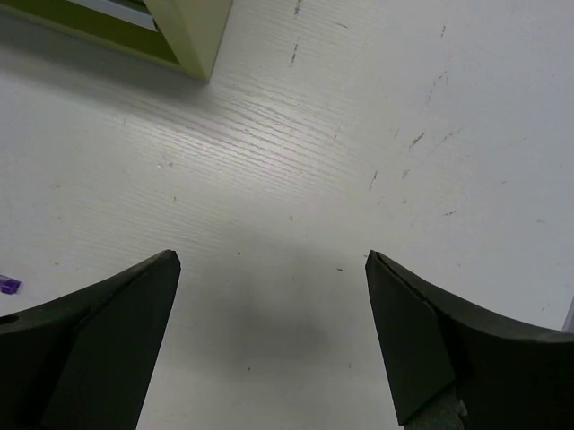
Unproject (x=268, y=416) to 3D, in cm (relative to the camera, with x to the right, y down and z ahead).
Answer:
(-1.4, 14.6, 26.0)

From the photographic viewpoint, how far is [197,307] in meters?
0.248

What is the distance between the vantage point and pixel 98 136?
9.12 inches

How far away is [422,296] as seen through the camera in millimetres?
95

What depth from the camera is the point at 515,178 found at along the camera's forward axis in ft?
0.859

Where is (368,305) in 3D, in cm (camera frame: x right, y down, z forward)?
(6.0, 6.3, 25.9)

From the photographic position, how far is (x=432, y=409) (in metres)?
0.086

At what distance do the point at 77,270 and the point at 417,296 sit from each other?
22.9 centimetres

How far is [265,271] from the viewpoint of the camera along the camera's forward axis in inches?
9.84

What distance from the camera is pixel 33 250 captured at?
234mm

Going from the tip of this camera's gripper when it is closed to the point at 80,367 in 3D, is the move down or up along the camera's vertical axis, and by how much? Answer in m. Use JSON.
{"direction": "down", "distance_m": 0.017}

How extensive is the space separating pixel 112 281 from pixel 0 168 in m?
0.190

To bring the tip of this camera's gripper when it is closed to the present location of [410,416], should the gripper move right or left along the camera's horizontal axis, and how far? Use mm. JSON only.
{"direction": "right", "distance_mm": 42}

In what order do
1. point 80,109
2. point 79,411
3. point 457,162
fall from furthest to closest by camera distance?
point 457,162 → point 80,109 → point 79,411

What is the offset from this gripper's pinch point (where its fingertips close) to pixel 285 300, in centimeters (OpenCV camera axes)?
(0.5, 4.1, 10.4)

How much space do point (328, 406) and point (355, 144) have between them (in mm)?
195

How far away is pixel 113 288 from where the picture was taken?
0.100 m

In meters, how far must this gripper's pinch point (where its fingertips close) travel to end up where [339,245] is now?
0.113

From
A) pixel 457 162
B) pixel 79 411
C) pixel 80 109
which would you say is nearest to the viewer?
pixel 79 411

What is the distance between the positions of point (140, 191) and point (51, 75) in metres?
0.093

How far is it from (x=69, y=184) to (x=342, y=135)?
0.188m

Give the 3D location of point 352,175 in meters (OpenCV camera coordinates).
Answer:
(0.047, -0.032, 0.250)

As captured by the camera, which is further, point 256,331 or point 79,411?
point 256,331

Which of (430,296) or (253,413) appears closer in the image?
(430,296)

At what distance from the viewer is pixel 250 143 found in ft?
0.792

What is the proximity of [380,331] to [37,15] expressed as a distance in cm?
25.9
